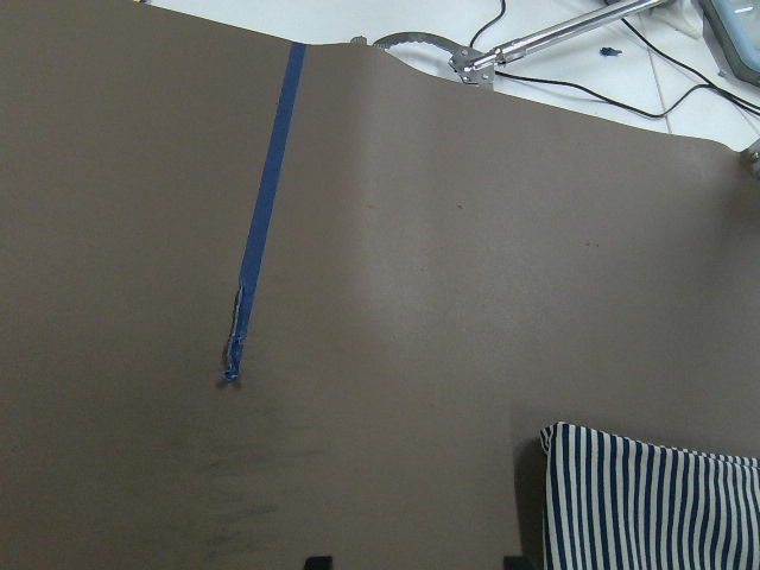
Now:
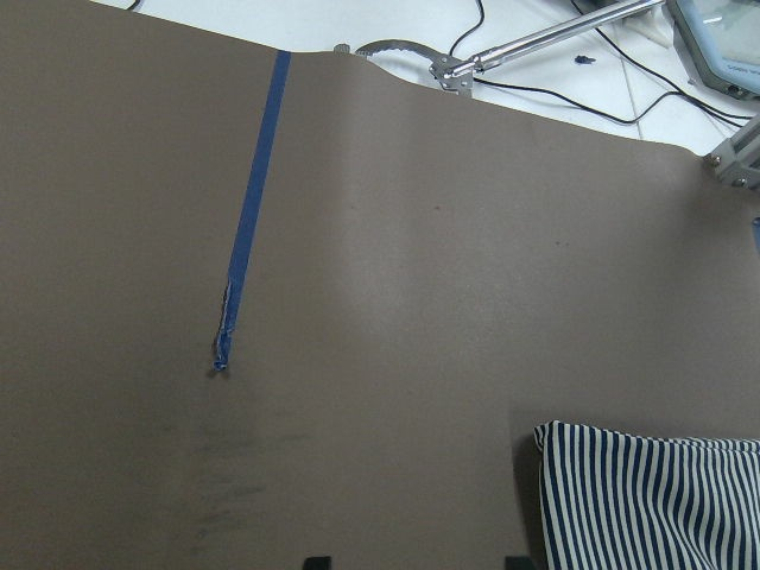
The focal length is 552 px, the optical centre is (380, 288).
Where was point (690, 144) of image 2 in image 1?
[723, 138]
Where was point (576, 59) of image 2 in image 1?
[601, 51]
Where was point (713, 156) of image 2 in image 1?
[750, 151]
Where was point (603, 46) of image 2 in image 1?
[630, 38]
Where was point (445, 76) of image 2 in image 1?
[466, 69]
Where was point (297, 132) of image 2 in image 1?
[312, 128]
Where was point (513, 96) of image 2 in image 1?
[536, 90]
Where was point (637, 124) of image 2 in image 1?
[665, 118]
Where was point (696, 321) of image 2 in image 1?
[735, 327]
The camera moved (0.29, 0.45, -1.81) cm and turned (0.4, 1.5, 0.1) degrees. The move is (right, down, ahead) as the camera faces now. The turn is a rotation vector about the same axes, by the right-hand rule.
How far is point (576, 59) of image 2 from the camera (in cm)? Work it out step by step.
In image 1: (601, 51)
Lens distortion: small
Corrected for the turn = (601, 51) rotated by (-0.4, -1.5, -0.1) degrees = (583, 58)
Disparity in x = 583 - 576 = 7 px, too small to triangulate
Estimated depth ~ 68.6 cm
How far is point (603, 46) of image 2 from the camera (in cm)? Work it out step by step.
In image 1: (630, 38)
Lens distortion: small
Corrected for the turn = (630, 38) rotated by (-0.4, -1.5, -0.1) degrees = (612, 45)
Disparity in x = 612 - 603 = 9 px, too small to triangulate
Estimated depth ~ 71.7 cm
